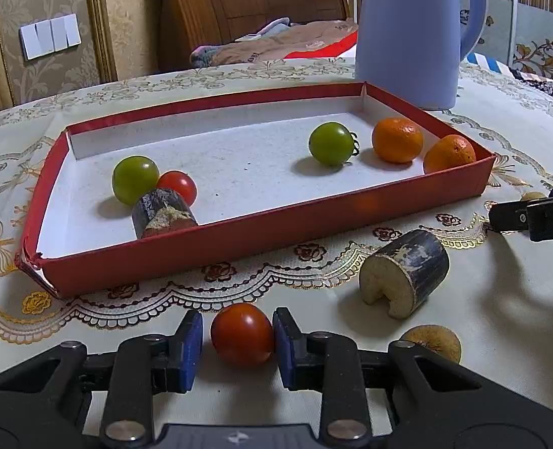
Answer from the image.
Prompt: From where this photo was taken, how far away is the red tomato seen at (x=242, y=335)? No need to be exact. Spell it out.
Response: one hundred thirty-four millimetres

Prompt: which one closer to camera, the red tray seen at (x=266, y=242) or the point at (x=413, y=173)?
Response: the red tray seen at (x=266, y=242)

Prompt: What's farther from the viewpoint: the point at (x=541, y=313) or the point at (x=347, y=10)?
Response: the point at (x=347, y=10)

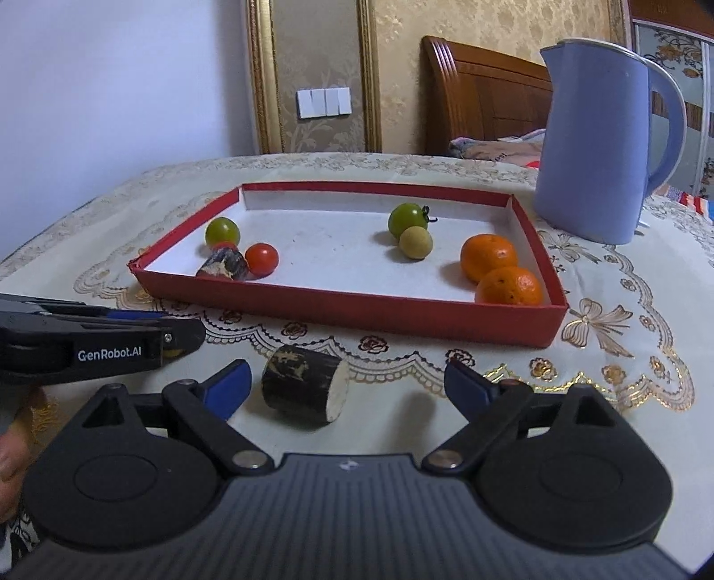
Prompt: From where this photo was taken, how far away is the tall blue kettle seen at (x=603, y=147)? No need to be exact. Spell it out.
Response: two hundred sixty millimetres

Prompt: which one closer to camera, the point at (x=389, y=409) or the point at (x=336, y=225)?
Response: the point at (x=389, y=409)

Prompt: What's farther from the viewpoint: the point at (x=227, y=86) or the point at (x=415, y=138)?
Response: the point at (x=415, y=138)

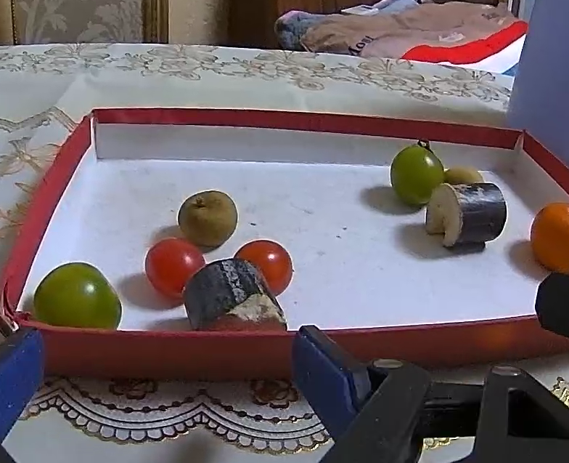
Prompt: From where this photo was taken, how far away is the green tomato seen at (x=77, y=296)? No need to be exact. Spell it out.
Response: one hundred eighty-six millimetres

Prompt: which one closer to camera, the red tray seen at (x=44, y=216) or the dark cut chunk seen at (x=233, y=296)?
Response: the dark cut chunk

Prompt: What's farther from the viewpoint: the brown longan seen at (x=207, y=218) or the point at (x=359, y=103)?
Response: the point at (x=359, y=103)

